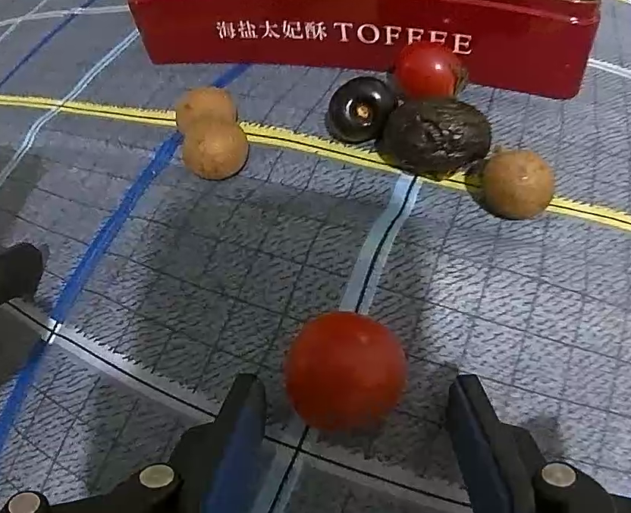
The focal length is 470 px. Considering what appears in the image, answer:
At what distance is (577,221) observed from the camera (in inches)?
5.90

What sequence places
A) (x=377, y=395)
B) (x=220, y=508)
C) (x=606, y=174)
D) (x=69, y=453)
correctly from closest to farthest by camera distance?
(x=220, y=508), (x=377, y=395), (x=69, y=453), (x=606, y=174)

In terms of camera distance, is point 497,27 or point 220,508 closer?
point 220,508

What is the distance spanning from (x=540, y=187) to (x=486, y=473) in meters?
0.097

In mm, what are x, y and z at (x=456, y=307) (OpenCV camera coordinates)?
(43, 16, 139)

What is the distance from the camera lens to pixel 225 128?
0.563 feet

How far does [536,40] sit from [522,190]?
0.260 ft

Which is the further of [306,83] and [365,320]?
[306,83]

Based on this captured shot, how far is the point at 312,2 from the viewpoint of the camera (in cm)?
18.6

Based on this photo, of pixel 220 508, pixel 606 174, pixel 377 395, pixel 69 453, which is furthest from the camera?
pixel 606 174

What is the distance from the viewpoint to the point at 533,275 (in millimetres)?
141

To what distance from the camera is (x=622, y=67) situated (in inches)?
7.75

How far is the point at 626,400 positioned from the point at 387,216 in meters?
0.101

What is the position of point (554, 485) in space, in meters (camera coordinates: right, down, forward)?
(0.041, 0.040, 0.066)

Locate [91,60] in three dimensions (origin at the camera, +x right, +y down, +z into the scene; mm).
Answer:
(-150, -129, 264)

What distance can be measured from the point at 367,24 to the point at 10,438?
221mm

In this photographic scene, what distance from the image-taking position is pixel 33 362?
15.0 centimetres

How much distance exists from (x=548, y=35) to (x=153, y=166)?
0.178m

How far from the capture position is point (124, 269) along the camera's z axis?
16.5cm

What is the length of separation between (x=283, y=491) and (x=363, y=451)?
0.083 feet

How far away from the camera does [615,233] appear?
0.145 m

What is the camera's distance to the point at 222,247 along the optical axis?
6.46 inches
